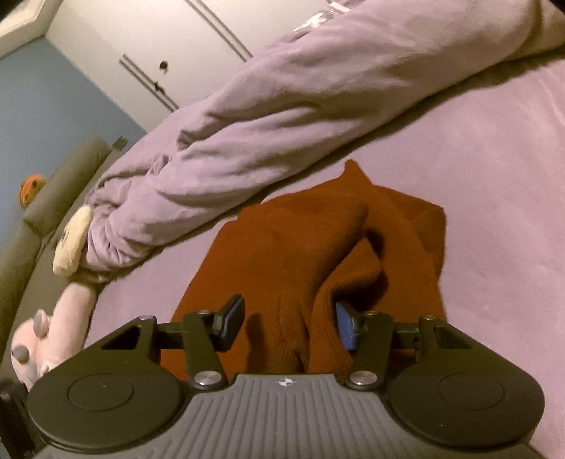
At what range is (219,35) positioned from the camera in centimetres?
149.2

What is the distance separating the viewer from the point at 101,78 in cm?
163.1

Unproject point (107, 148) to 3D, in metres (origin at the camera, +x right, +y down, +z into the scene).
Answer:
(-1.299, -0.669, 1.517)

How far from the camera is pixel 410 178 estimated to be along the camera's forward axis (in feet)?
0.763

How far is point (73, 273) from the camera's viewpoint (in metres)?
0.686

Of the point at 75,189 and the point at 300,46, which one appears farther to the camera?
the point at 75,189

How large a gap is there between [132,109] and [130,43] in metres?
0.665

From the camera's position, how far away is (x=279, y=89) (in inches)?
11.90

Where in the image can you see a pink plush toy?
(46, 335)

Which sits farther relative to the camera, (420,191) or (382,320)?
(420,191)

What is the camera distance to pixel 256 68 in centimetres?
31.5

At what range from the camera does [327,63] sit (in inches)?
10.25

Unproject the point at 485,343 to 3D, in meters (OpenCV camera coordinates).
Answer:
(0.124, 0.065, 0.119)

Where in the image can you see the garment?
[283, 254]

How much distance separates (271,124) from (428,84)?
0.215m

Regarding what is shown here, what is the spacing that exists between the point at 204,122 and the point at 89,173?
1.471 meters

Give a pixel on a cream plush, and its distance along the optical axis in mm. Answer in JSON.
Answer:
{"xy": [72, 247], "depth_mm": 636}

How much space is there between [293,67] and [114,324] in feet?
2.123

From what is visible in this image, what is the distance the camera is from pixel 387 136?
0.930ft

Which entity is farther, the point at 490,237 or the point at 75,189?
the point at 75,189
